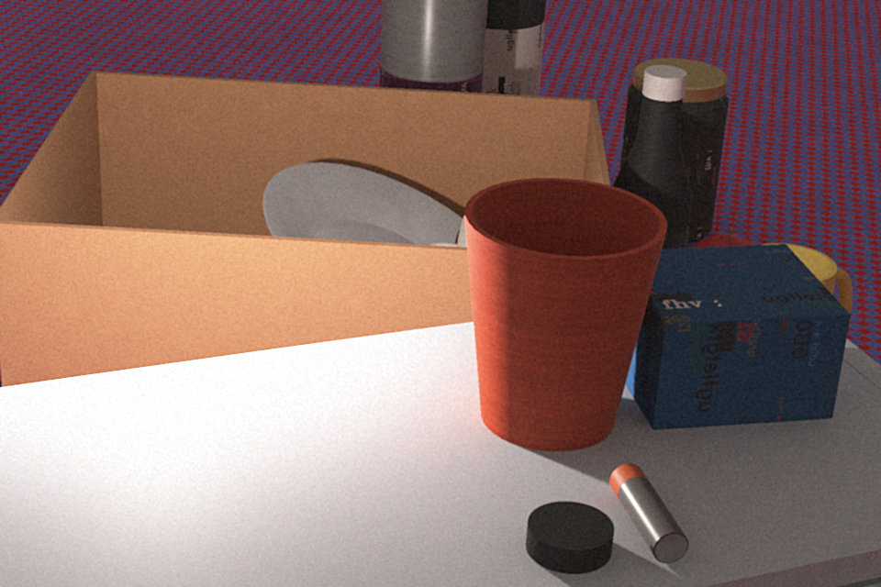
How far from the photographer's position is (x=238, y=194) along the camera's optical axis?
137.1cm

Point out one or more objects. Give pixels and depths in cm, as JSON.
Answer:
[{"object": "box", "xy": [737, 339], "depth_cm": 71.7}, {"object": "cup", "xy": [558, 304], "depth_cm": 66.8}]

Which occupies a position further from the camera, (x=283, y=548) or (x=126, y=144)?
(x=126, y=144)

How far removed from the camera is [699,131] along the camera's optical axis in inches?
57.14

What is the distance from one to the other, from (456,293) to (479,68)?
39.0 cm

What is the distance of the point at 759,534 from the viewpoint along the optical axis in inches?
26.04

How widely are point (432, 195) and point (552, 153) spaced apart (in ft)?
0.337

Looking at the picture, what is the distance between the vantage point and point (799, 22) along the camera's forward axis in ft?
7.045

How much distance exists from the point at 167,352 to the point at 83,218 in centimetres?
25.1

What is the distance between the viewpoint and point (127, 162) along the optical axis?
1.361 m

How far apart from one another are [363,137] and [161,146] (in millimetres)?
164

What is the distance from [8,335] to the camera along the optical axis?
1098 millimetres

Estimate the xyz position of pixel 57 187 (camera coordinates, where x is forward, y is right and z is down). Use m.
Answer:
(1.219, -0.277, -0.077)

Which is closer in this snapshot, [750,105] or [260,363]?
[260,363]

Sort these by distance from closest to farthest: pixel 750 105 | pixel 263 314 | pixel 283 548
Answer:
pixel 283 548
pixel 263 314
pixel 750 105

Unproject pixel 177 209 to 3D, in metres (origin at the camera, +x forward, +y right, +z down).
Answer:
(1.378, -0.215, -0.069)

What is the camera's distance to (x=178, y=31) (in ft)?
6.511

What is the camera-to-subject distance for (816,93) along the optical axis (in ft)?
6.233
